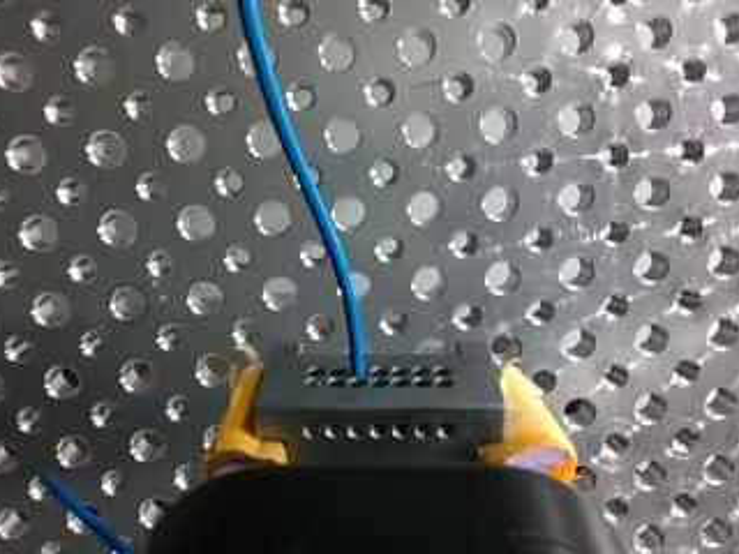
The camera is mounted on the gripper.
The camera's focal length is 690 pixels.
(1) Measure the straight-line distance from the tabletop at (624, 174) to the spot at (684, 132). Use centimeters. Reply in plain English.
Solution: A straight line from the tabletop at (624, 174) to the spot at (684, 132) would be 1.8 centimeters long.
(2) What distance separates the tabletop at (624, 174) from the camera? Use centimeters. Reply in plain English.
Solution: Seen from the camera, the tabletop at (624, 174) lies at a depth of 18.5 centimeters.
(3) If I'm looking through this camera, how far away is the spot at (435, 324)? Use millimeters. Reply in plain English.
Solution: From where the picture was taken, the spot at (435, 324) is about 189 millimeters away.
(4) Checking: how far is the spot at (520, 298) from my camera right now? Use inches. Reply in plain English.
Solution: The camera is separated from the spot at (520, 298) by 7.5 inches.
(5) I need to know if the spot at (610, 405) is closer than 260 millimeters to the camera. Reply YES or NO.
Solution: YES
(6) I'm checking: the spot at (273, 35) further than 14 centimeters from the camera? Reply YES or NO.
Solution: YES
